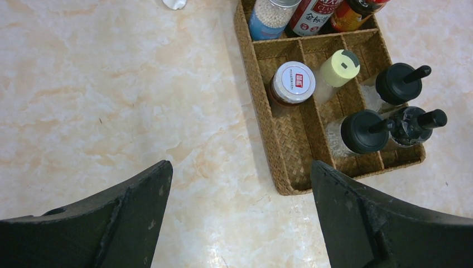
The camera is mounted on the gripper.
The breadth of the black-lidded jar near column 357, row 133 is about 0.058 metres.
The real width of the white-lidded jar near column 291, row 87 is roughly 0.066 metres.
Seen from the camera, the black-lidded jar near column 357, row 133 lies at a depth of 0.330 metres.
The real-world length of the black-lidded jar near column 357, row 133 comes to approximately 0.097 metres.
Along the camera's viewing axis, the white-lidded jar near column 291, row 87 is 0.346 metres out.
